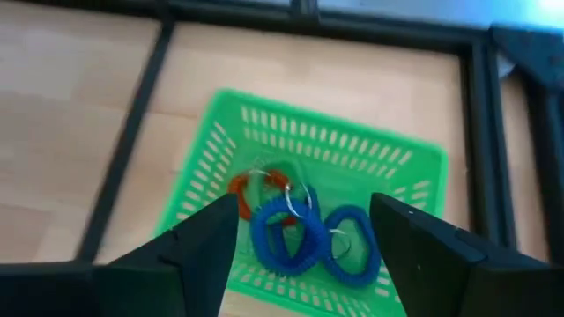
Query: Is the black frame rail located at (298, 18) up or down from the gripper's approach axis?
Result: Up.
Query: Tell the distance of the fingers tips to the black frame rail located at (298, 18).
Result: 8.1 in.
